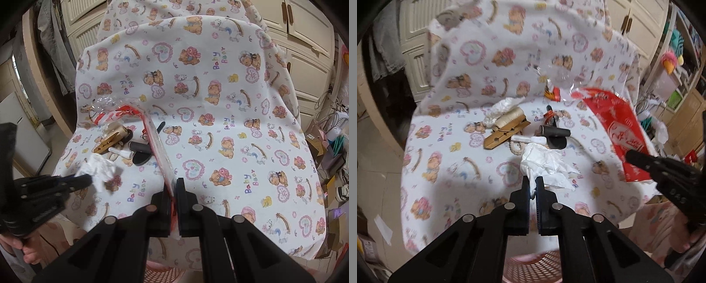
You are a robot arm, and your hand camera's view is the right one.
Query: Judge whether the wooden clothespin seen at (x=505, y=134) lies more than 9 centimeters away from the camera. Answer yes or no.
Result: Yes.
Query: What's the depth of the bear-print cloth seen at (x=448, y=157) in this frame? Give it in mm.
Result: 163 millimeters.
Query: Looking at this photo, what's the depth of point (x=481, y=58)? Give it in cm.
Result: 14.1 centimeters.
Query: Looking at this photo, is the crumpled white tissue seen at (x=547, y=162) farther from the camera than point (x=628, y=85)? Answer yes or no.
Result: No.
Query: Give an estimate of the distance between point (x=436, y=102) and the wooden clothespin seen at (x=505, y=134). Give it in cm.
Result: 13.6 centimeters.
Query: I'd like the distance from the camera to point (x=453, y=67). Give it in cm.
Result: 13.0 centimeters.
